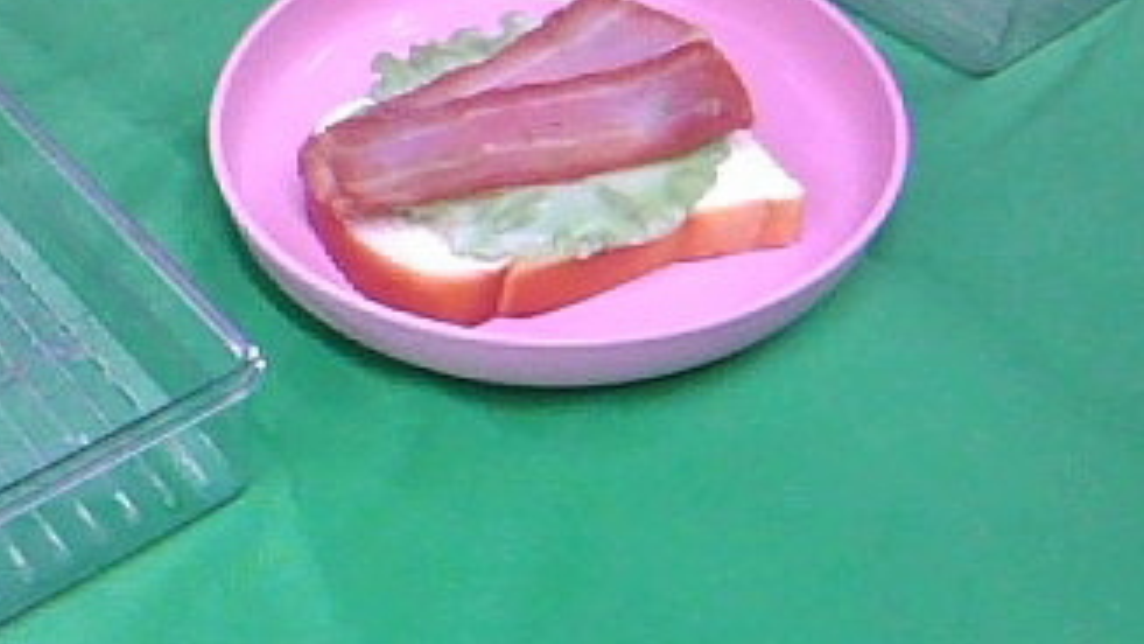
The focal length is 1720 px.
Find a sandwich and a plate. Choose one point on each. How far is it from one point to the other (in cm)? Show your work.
Sandwich: at (519, 169), depth: about 51.1 cm
Plate: at (830, 103), depth: about 54.6 cm
Difference across the image: about 10.5 cm
Depth difference = 54.6 - 51.1 = 3.5 cm
Distance = sqrt(difference across the image^2 + depth difference^2) = sqrt(10.5^2 + 3.5^2) = 11.1 cm
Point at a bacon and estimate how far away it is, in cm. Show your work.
Location: (393, 155)
Edges: (306, 176), (741, 85)
Size in pixels = sqrt((741 - 306)^2 + (176 - 85)^2) = 444 px
Physical size: about 13.5 cm
Depth = focal length * physical size / size in pixels = 1720 * 13.5 / 444 = 52.3 cm
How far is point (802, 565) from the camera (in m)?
0.450
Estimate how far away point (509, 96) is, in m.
0.530
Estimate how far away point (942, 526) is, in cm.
45.7
